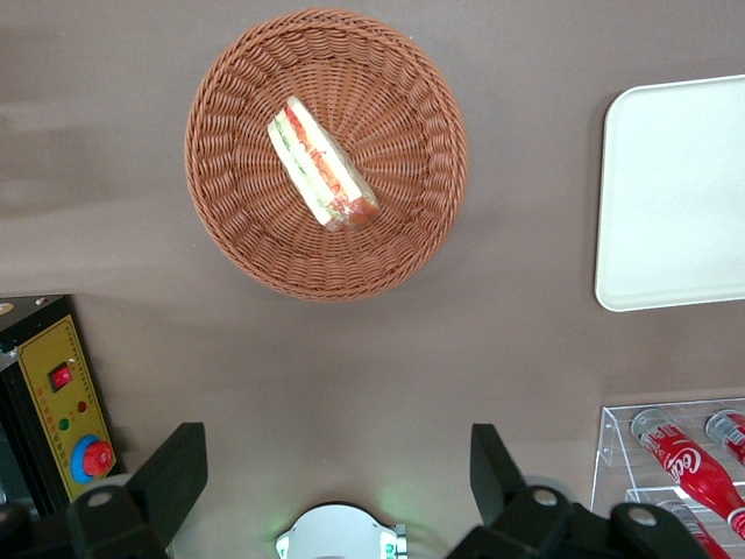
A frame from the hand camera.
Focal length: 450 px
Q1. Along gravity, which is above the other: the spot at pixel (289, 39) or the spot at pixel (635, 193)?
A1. the spot at pixel (289, 39)

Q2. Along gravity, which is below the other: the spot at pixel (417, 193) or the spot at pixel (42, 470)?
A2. the spot at pixel (417, 193)

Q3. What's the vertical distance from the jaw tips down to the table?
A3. ~397 millimetres

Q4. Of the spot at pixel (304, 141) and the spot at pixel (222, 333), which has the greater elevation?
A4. the spot at pixel (304, 141)

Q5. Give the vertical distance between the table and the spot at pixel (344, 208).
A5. ~130 millimetres

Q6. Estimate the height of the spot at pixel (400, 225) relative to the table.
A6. ~16 millimetres

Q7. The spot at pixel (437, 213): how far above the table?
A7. ~48 millimetres

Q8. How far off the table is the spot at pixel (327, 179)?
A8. ~111 millimetres

